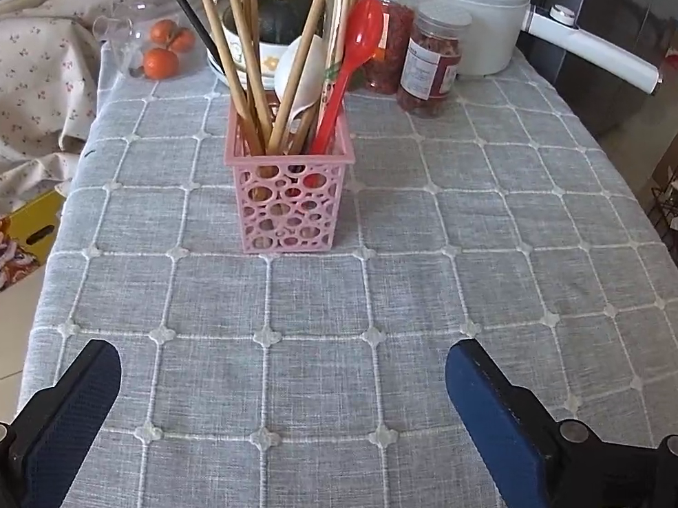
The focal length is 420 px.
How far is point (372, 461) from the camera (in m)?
0.222
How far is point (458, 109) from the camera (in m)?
0.452
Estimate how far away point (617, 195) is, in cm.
36.9
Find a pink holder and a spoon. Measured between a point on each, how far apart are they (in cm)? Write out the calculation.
Pink holder: pixel (288, 199), depth ≈ 27.9 cm
Spoon: pixel (365, 21), depth ≈ 23.9 cm
Difference across the image ≈ 12.0 cm
Depth difference = 27.9 − 23.9 = 4.0 cm
Distance = √(difference across the image² + depth difference²) = √(12.0² + 4.0²) = 12.6 cm
